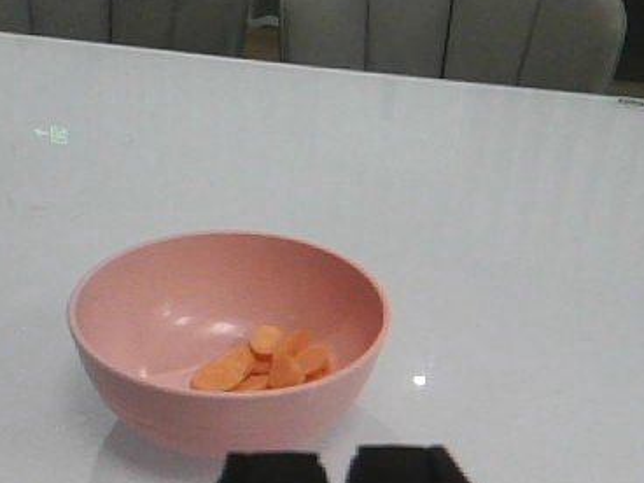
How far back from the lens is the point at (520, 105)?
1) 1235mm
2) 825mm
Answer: 2
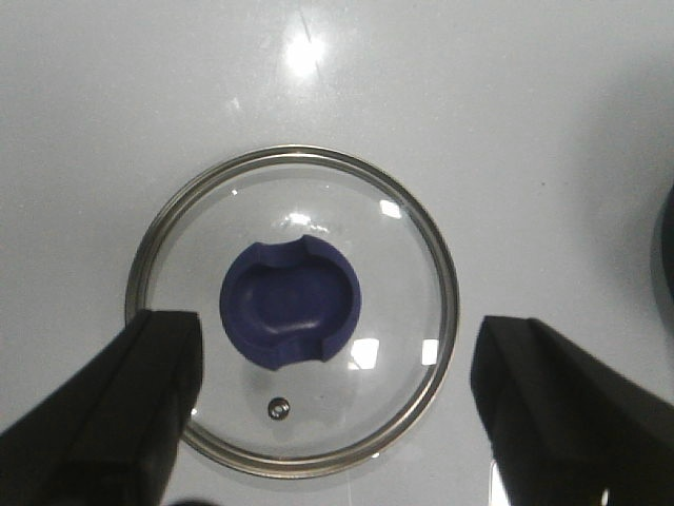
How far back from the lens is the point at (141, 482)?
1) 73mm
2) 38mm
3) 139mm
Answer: 1
